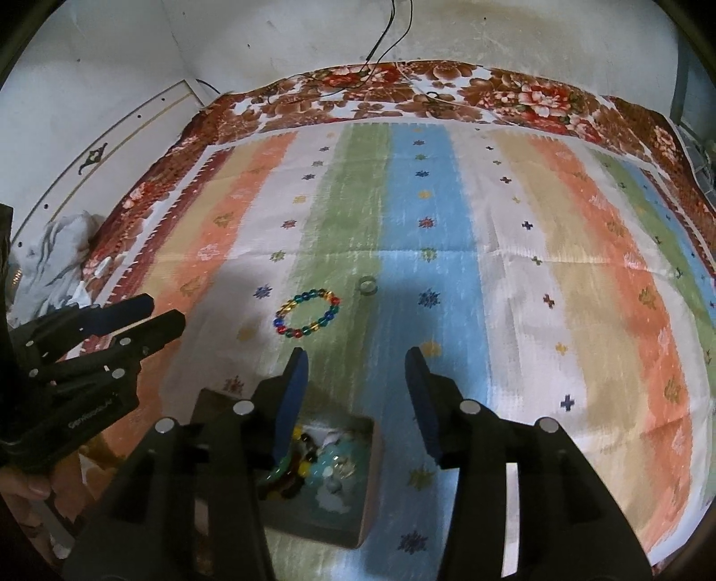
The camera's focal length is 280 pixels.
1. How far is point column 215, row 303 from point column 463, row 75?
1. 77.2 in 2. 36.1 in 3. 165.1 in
2.
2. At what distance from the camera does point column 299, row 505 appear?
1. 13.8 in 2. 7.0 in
2.
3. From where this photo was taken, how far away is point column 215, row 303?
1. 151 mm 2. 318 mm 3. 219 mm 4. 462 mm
2.
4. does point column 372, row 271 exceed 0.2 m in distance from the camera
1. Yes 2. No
1.
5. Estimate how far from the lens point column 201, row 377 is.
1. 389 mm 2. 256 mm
2.
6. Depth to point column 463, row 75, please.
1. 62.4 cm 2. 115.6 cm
1.
